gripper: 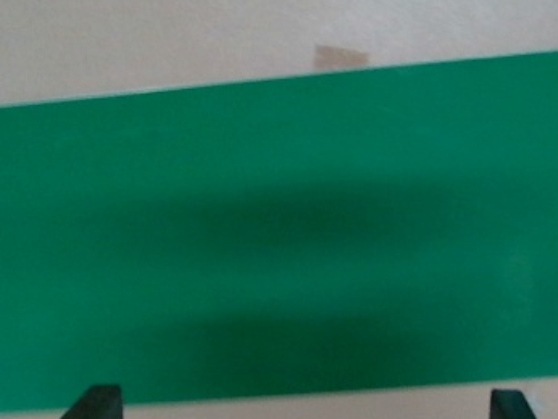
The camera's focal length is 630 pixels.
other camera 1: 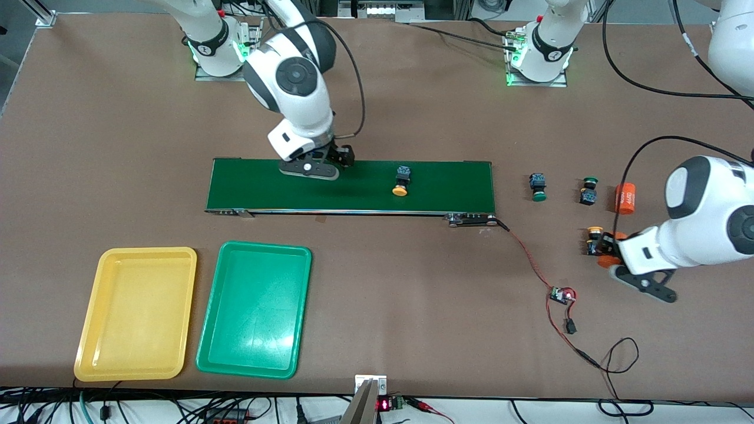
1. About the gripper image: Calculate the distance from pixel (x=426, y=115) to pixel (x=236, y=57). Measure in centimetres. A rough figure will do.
Approx. 12 cm
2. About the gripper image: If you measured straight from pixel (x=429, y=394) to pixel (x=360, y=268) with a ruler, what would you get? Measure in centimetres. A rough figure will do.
Approx. 13 cm
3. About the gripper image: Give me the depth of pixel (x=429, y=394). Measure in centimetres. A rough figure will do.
Approx. 36 cm
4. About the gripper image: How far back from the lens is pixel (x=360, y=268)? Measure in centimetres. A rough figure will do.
Approx. 28 cm
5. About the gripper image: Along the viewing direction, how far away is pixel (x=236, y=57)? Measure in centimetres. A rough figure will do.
Approx. 34 cm
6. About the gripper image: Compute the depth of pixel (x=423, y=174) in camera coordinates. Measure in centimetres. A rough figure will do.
Approx. 27 cm
